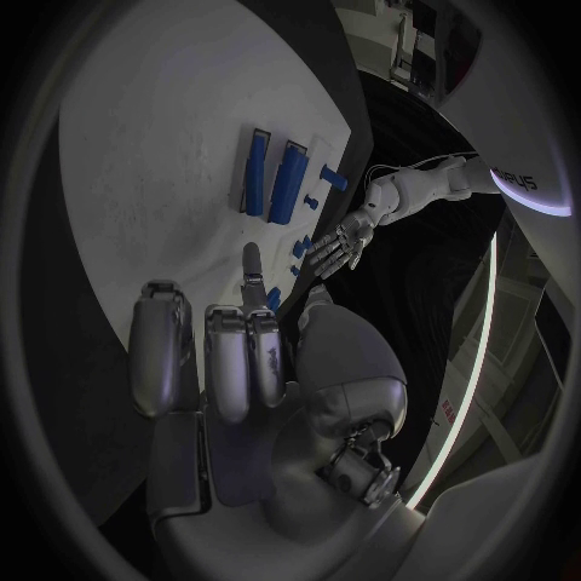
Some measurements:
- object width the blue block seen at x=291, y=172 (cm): 2.4
